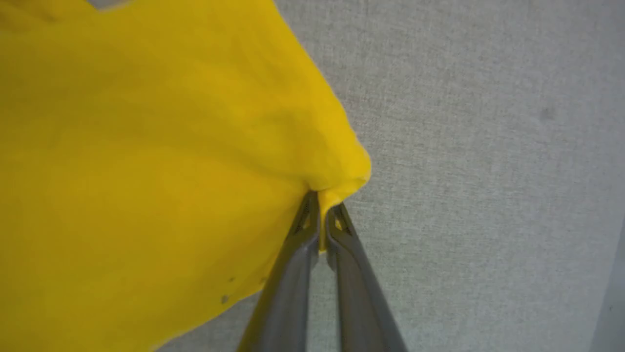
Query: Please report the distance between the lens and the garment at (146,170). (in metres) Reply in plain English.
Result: In camera coordinates, the garment at (146,170) has a depth of 0.085 m.
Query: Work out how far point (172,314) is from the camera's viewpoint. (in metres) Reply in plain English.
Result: Looking through the camera, point (172,314) is about 0.093 m away.
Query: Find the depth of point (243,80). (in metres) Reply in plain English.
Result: The depth at point (243,80) is 0.088 m.
